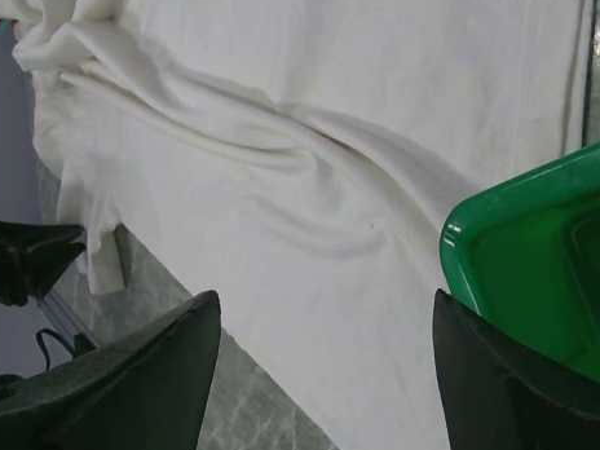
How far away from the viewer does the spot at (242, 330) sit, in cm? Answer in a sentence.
The z-distance from the camera to the spot at (242, 330) is 38.6 cm.

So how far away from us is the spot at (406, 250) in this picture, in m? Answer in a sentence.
The spot at (406, 250) is at a depth of 0.249 m.

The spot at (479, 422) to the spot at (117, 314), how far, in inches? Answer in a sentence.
The distance from the spot at (479, 422) to the spot at (117, 314) is 22.2 in.

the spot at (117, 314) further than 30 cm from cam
yep

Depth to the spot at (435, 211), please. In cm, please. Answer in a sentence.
From the lens, the spot at (435, 211) is about 22.7 cm away.

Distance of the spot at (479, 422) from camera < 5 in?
yep

